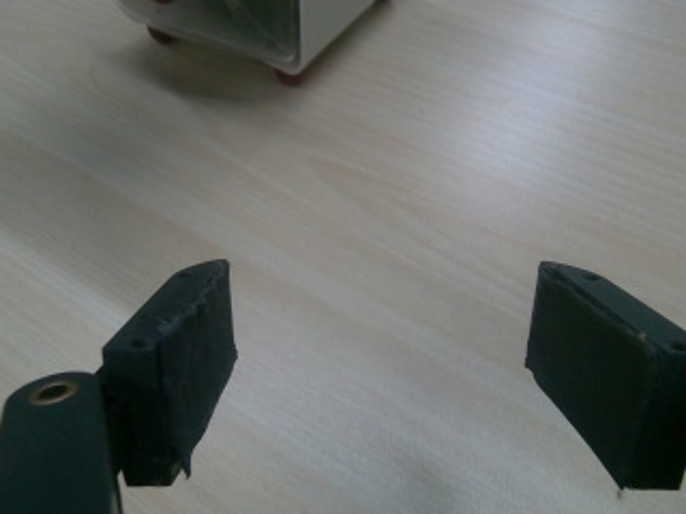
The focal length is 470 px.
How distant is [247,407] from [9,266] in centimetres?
11.6

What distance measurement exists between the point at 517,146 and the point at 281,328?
153mm

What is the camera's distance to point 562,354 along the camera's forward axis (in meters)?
0.085

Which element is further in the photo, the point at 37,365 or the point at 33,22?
the point at 33,22

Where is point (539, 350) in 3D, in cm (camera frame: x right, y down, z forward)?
(3.9, 1.8, 9.2)

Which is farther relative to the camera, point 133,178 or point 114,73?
point 114,73

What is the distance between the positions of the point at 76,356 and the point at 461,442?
136 millimetres

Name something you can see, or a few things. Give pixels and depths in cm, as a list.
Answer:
- box (249,24): 22.9 cm

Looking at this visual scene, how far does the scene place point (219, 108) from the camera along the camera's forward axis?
0.248m

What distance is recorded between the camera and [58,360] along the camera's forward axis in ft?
0.531

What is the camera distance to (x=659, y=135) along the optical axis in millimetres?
247

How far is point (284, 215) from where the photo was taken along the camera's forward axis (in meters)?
0.205

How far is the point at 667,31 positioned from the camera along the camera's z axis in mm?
314

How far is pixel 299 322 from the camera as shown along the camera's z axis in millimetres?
174

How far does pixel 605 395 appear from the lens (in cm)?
7.5

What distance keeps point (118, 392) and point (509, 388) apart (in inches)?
5.27

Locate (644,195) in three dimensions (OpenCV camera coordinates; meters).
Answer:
(0.142, -0.029, 0.220)

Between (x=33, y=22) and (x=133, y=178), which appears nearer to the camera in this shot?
(x=133, y=178)
